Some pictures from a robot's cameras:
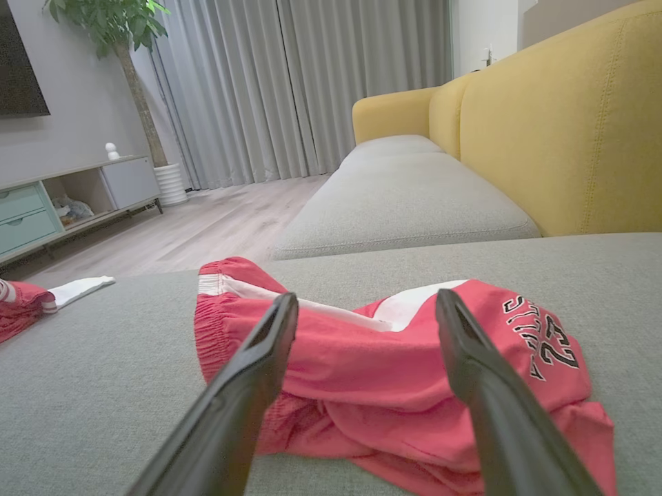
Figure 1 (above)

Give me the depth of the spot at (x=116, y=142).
It's 318.6 cm away.
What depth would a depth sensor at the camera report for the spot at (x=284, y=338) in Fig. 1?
That's 9.5 cm.
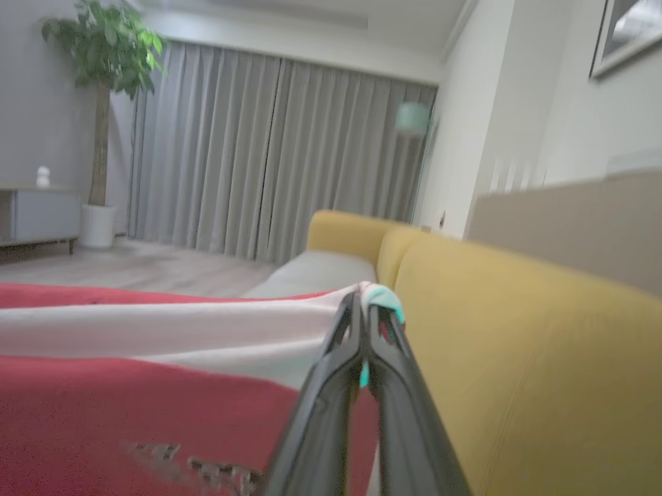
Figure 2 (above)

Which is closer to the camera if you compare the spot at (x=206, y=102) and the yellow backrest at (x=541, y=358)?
The yellow backrest at (x=541, y=358) is closer.
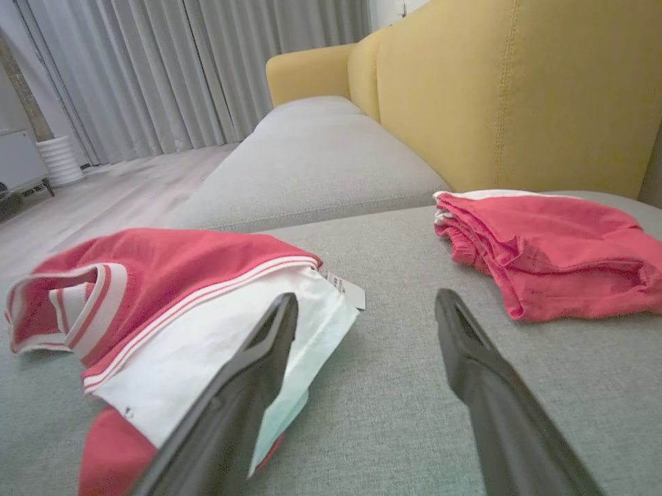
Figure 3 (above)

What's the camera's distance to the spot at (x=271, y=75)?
Estimated at 269.1 cm.
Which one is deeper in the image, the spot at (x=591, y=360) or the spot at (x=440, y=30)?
Probably the spot at (x=440, y=30).
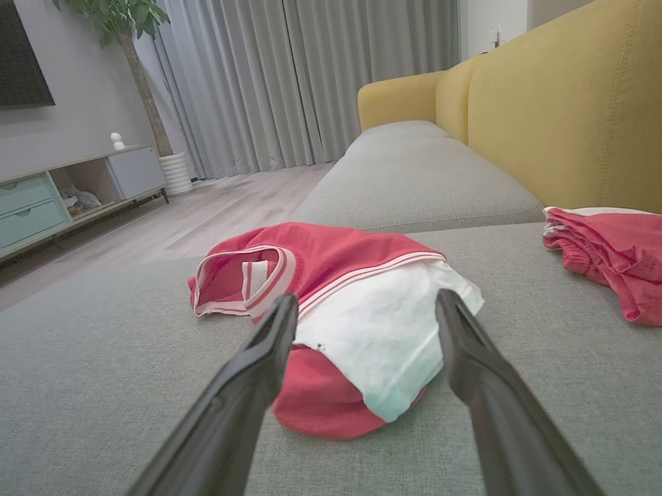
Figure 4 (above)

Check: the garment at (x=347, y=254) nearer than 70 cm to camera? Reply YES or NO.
YES
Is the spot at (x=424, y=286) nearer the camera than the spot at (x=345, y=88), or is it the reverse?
The spot at (x=424, y=286), it seems.
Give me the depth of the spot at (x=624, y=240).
I'd say 25.3 cm.
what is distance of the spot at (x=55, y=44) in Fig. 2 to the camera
That's 274.0 cm.
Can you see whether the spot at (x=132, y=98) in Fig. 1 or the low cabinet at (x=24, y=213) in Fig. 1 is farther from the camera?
The spot at (x=132, y=98) in Fig. 1, by depth.
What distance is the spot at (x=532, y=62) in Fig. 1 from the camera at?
Somewhere near 73.6 cm.
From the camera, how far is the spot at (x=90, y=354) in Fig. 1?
That's 35.0 cm.
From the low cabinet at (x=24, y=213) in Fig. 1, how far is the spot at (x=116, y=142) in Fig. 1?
Around 138.3 cm, point to point.
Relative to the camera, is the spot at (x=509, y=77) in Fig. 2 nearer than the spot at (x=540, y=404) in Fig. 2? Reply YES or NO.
NO
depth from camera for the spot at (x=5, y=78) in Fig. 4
I'd say 222.6 cm.
